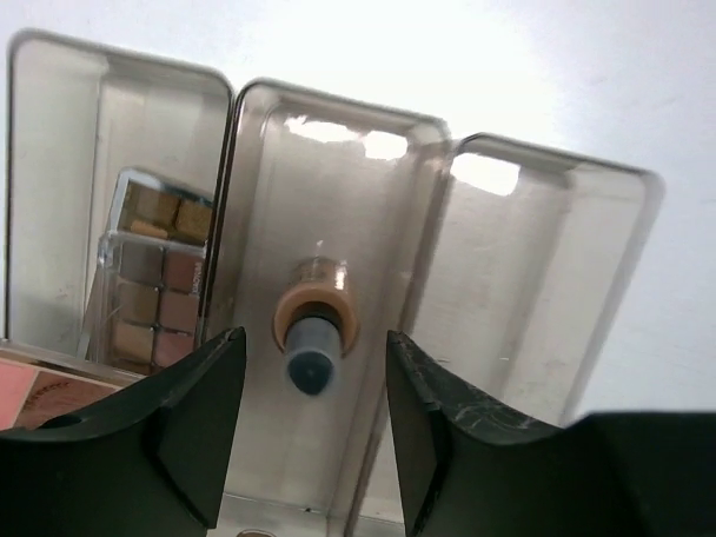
(1) If the pink palette located at (2, 395) and the brown palette located at (157, 276) traded places, would the brown palette located at (157, 276) end up to the left or right of the pink palette located at (2, 395)?
Solution: left
(2) Which has fewer pixel columns between it and the image's left edge: the brown palette located at (157, 276) or the pink palette located at (2, 395)?
Solution: the pink palette
